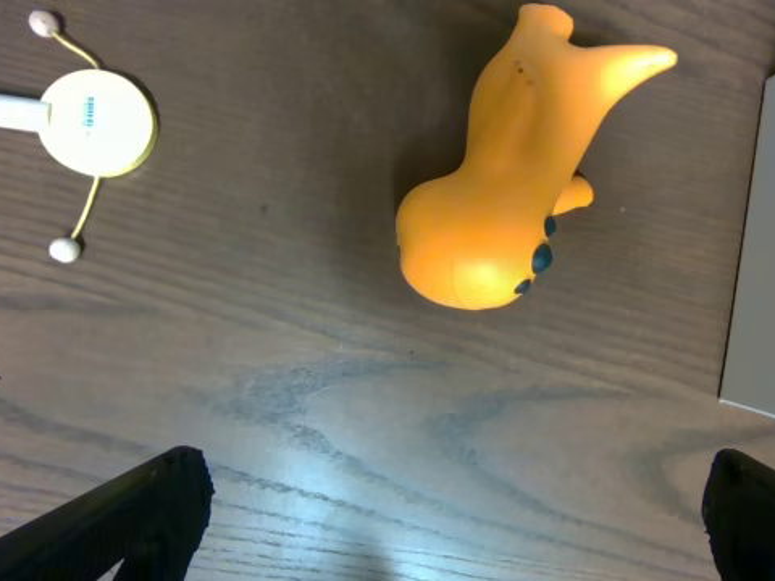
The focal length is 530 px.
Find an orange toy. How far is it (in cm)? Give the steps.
Pixel: (475, 226)
Opposite edges: (436, 301), (590, 49)
Span in the image = sqrt((590 - 436)^2 + (301 - 49)^2) = 295 px
True span: about 12.8 cm
Distance = focal length * true span / span in the image = 530 * 12.8 / 295 = 23.0 cm
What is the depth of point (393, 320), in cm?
27.1
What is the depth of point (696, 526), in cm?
28.8
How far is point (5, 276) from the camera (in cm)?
24.9
